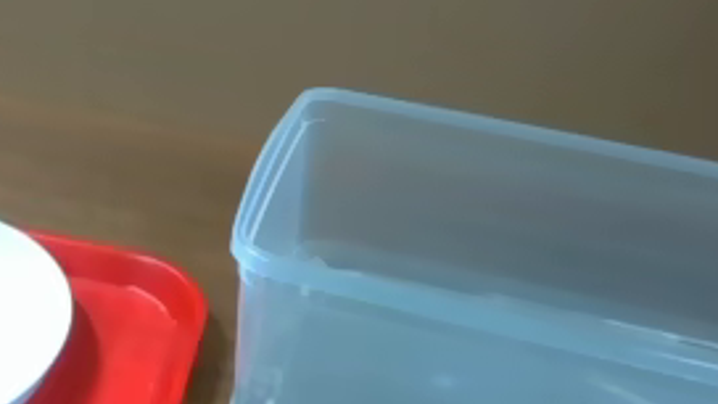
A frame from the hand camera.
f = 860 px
Is the spot at pixel (465,281) more than 0.4 m from where the picture was taken? (yes/no)
=> yes
Of the spot at pixel (560,154) and the spot at pixel (391,1), which has the smaller depth?
=> the spot at pixel (560,154)
What's the z-distance of the spot at pixel (442,228) from the camera? In meters, please.
=> about 0.473 m
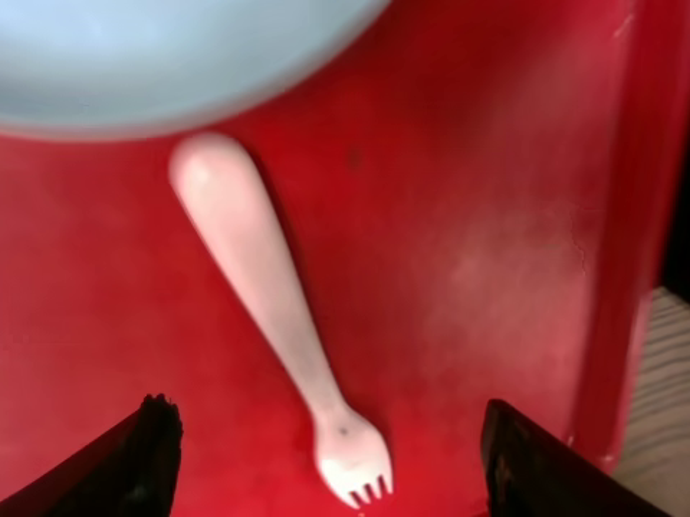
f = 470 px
Is the spot at pixel (312,108) more than 0.2 m from where the picture was taken? (yes/no)
=> no
Of the spot at pixel (643,364) and the spot at pixel (135,332), which has the smaller depth?
=> the spot at pixel (135,332)
What's the z-distance of the white fork located at (266,287) from the camera? In meters, please.
=> about 0.140 m
